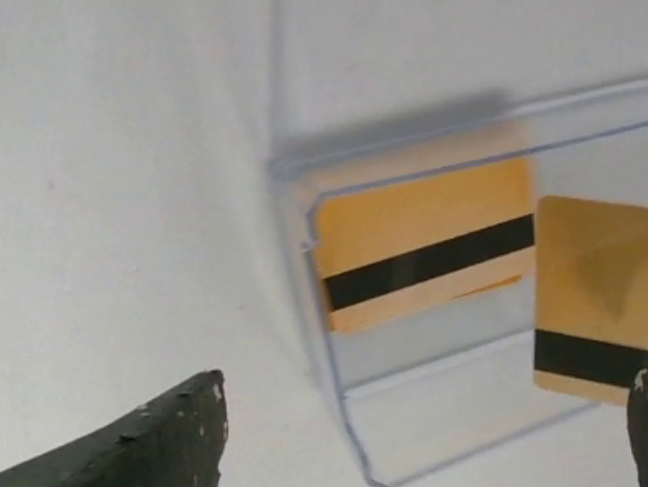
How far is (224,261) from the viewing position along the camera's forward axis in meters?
0.254

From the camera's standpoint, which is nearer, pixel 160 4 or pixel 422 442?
pixel 160 4

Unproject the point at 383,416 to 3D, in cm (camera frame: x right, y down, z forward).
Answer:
(2.5, 6.9, 28.3)

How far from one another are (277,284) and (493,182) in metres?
0.090

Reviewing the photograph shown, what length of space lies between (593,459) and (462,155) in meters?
0.160

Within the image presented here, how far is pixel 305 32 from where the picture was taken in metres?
0.245

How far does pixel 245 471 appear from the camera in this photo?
10.74 inches

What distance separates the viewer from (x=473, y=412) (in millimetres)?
293

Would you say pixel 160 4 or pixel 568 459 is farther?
pixel 568 459

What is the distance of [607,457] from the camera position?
318mm

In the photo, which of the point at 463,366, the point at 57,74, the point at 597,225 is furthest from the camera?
the point at 463,366

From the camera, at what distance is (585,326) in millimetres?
158

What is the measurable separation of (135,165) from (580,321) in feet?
0.491

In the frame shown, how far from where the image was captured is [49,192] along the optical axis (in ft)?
0.777

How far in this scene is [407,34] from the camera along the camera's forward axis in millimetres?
253

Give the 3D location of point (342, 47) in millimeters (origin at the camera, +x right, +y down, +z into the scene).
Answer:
(7, -65, 249)

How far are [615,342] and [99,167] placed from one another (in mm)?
165

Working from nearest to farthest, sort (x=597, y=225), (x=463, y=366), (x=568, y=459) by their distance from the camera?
(x=597, y=225)
(x=463, y=366)
(x=568, y=459)

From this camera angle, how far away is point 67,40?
9.03 inches

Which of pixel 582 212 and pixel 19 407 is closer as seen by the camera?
pixel 582 212

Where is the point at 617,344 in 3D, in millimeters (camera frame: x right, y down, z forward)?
(67, 23, 155)

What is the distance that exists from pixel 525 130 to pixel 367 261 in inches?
3.11

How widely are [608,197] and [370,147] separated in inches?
4.18
